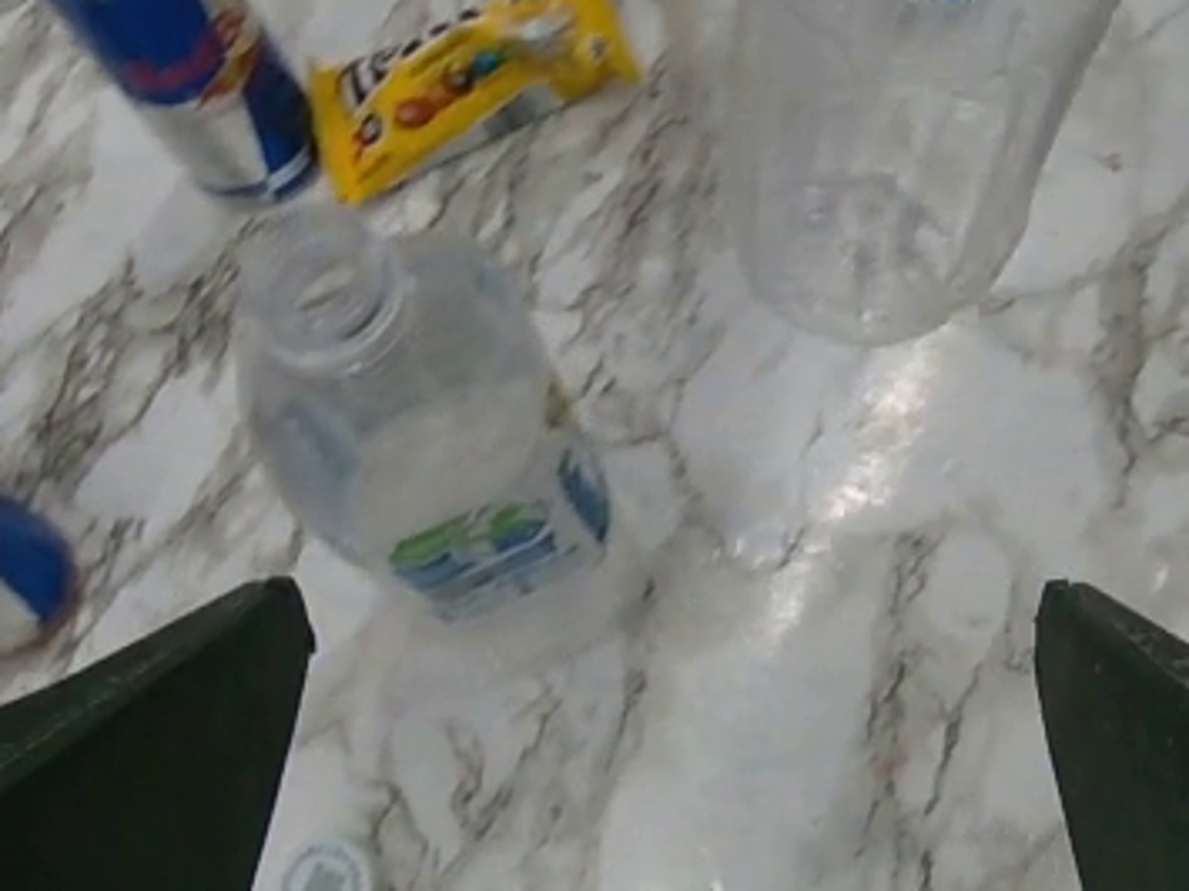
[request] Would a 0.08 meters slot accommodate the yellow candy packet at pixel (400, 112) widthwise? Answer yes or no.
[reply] Yes.
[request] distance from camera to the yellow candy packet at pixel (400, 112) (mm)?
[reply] About 463 millimeters.
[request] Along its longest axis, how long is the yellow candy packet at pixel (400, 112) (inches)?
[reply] About 4.6 inches.
